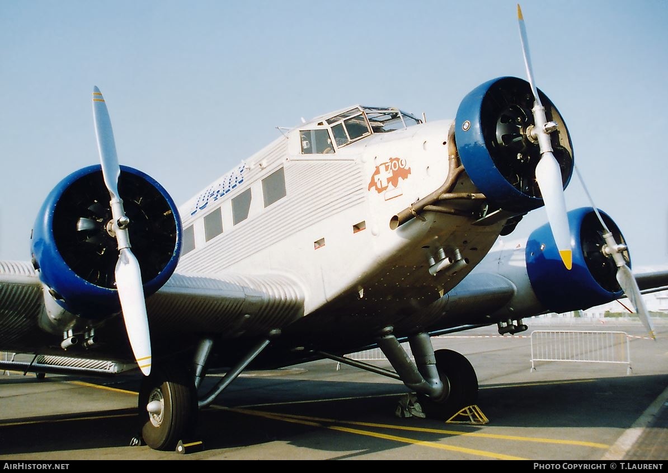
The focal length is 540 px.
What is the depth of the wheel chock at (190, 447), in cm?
695.3
